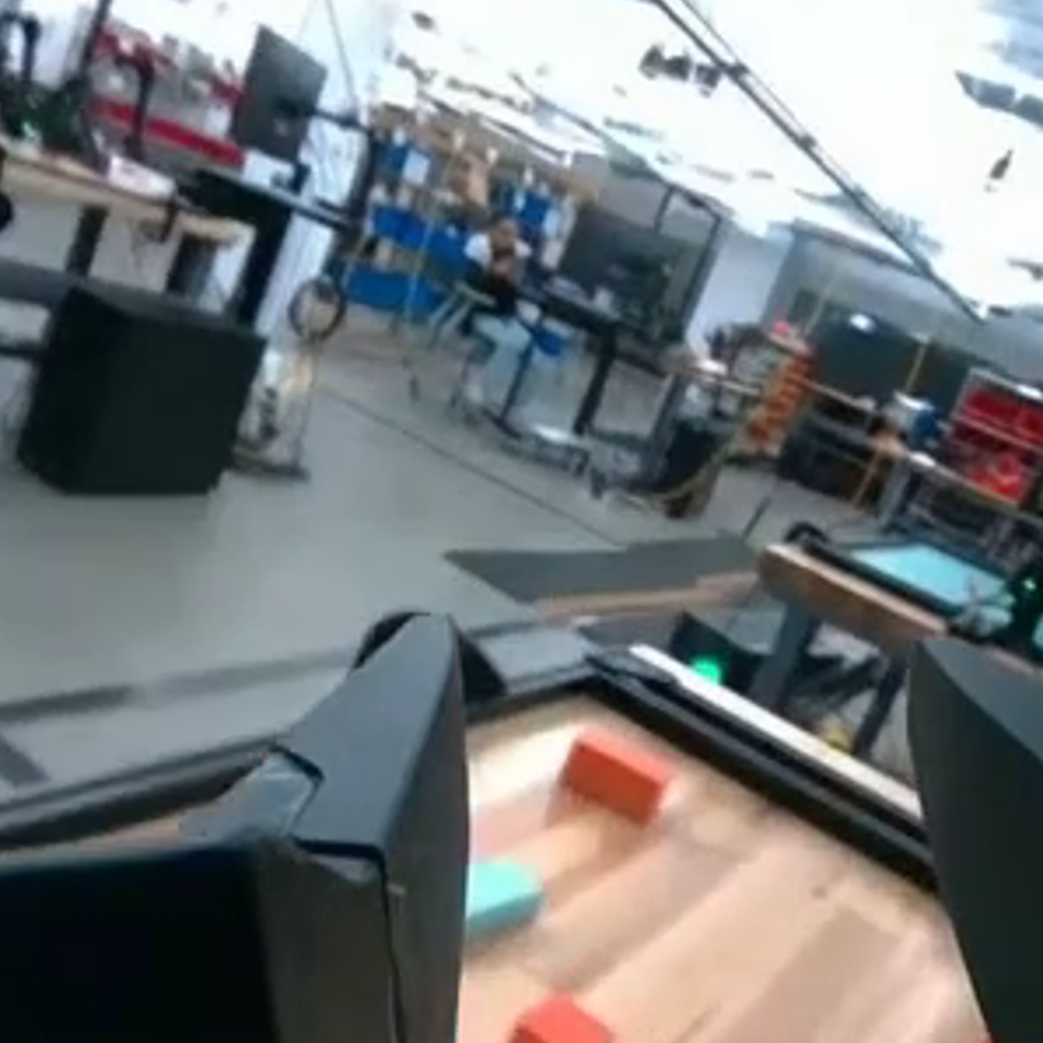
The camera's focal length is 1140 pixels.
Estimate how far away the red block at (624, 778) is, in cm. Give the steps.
True span ~ 5.8 cm
Endpoints: (572, 755), (658, 794)
Apparent span = sqrt((658 - 572)**2 + (794 - 755)**2) = 94 px
Distance from the camera = focal length * true span / apparent span = 1140 * 5.8 / 94 = 70.3 cm
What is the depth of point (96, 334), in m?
3.140
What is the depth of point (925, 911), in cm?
71.8
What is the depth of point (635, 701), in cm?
84.7
